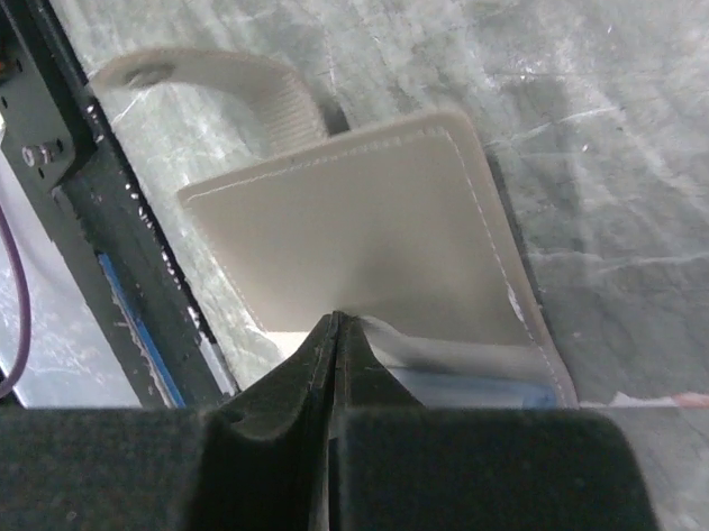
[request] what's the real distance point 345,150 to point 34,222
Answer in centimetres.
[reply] Straight line: 29.2 cm.
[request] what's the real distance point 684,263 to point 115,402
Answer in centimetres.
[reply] Straight line: 36.8 cm.
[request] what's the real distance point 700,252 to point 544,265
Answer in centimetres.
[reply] Straight line: 3.1 cm.
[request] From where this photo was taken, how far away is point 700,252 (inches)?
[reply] Looks like 3.7 in.
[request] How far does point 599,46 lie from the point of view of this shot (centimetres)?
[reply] It's 9.1 cm away.
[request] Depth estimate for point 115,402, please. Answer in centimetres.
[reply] That's 35.5 cm.
